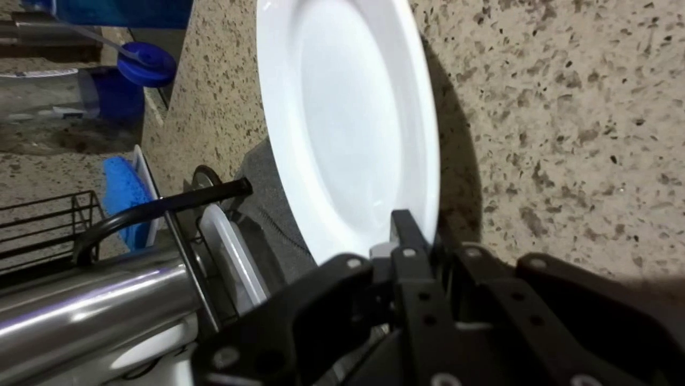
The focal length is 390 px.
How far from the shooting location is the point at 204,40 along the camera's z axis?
0.387m

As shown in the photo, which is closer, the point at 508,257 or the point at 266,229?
the point at 508,257

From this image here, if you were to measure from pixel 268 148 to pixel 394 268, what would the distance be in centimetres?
23.6

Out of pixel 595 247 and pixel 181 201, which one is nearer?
pixel 595 247

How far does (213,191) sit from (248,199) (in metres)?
0.035

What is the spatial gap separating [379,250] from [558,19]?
0.120 m

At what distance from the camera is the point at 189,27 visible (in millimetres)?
404

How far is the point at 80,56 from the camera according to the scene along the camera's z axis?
65.6cm

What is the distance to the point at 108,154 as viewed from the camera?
0.605 m

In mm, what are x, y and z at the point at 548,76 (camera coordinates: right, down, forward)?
(88, -50, 169)

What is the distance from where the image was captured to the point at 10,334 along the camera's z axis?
278mm

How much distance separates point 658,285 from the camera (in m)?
0.158

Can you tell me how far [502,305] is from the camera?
0.094m

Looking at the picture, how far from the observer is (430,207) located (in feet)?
0.482

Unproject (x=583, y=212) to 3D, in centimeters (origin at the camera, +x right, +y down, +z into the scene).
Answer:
(10.4, 0.8, 17.2)

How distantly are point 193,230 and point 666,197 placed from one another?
35.6 cm

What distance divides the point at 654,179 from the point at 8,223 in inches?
24.93

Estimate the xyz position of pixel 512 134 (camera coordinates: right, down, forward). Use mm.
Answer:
(79, -28, 186)

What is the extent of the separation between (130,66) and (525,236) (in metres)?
0.493

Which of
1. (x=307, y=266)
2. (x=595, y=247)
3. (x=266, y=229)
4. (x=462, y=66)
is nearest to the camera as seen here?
(x=595, y=247)

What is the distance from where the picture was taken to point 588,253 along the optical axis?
174 mm

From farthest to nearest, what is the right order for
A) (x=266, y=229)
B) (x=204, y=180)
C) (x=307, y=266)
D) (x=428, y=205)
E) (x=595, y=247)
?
(x=204, y=180) → (x=266, y=229) → (x=307, y=266) → (x=595, y=247) → (x=428, y=205)
